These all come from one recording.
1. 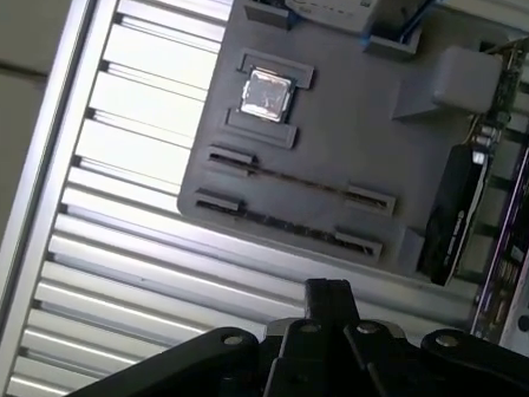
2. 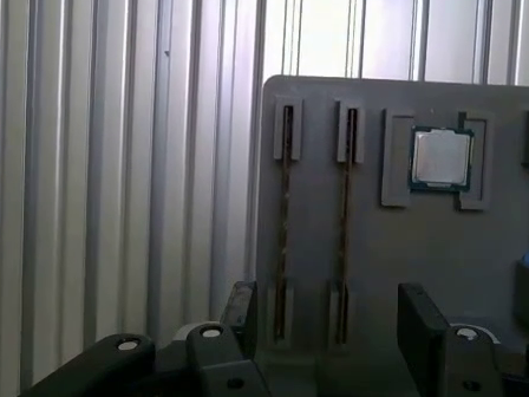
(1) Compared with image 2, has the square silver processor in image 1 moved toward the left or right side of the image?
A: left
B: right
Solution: A
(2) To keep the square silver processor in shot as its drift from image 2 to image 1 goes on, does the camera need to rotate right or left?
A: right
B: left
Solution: B
